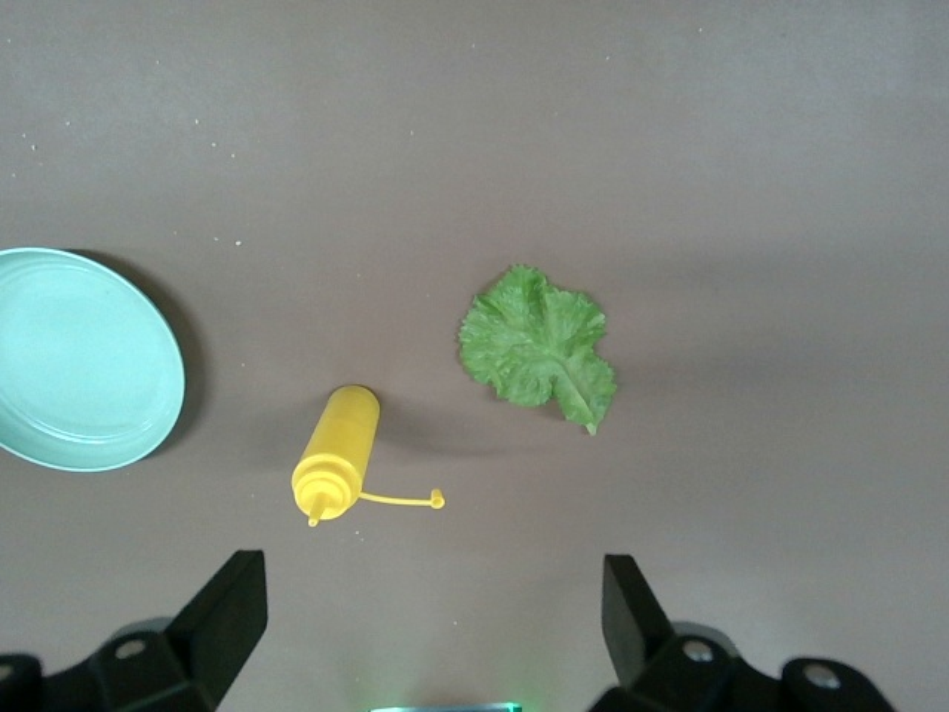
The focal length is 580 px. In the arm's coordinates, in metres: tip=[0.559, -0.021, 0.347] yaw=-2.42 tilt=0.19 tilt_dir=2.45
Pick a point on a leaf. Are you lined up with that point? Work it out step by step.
Leaf: at (528, 334)
Where the gripper would land: (448, 307)
Error right in the image ≈ 0.068 m
Error up in the image ≈ -0.023 m
Image right, in the arm's axes = (cos(yaw), sin(yaw)) = (cos(-2.42), sin(-2.42)) = (-0.751, -0.661)
Image up, in the arm's axes = (-sin(yaw), cos(yaw)) = (0.661, -0.751)
Move = error right * image right + error up * image up = 0.068 * (-0.751, -0.661) + (-0.023) * (0.661, -0.751) = (-0.066, -0.028) m
New position = tip + move = (0.559, -0.021) + (-0.066, -0.028) = (0.493, -0.049) m
Distance to move = sqrt((-0.066)^2 + (-0.028)^2) = 0.072 m
Lined up (within 0.02 m)? 0.072 >= 0.02, so no
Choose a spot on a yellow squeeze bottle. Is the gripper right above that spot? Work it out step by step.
Yellow squeeze bottle: at (331, 467)
Where the gripper would land: (448, 307)
Error right in the image ≈ -0.079 m
Error up in the image ≈ -0.077 m
Image right, in the arm's axes = (cos(yaw), sin(yaw)) = (cos(-2.42), sin(-2.42)) = (-0.751, -0.661)
Image up, in the arm's axes = (-sin(yaw), cos(yaw)) = (0.661, -0.751)
Move = error right * image right + error up * image up = -0.079 * (-0.751, -0.661) + (-0.077) * (0.661, -0.751) = (0.008, 0.110) m
New position = tip + move = (0.559, -0.021) + (0.008, 0.110) = (0.567, 0.089) m
Distance to move = sqrt(0.008^2 + 0.110^2) = 0.110 m
Lined up (within 0.02 m)? 0.110 >= 0.02, so no
